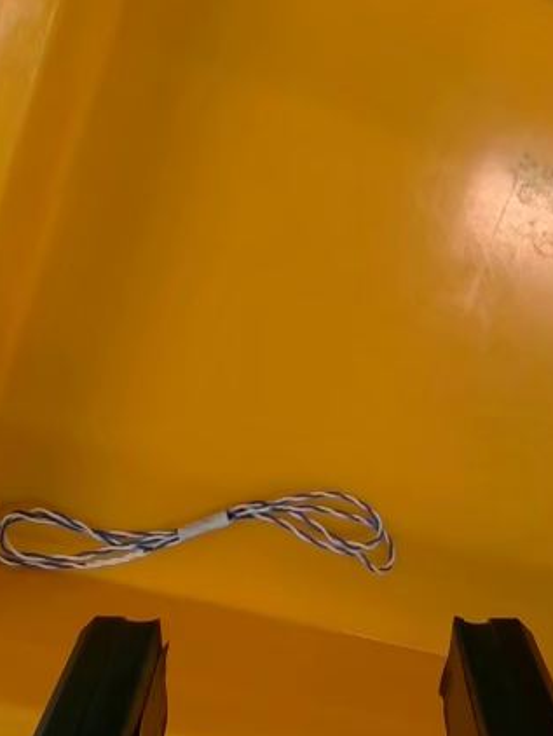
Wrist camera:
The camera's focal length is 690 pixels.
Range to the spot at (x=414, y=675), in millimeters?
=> Estimated at 291 millimeters.
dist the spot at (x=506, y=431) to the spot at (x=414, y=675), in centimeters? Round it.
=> Best guess: 11 centimeters.
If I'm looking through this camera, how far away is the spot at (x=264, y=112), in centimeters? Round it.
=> Maybe 24 centimeters.
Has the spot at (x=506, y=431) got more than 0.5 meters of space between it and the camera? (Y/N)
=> N
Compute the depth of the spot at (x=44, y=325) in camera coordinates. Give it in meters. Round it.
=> Its depth is about 0.25 meters.
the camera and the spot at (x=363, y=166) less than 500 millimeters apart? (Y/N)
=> Y
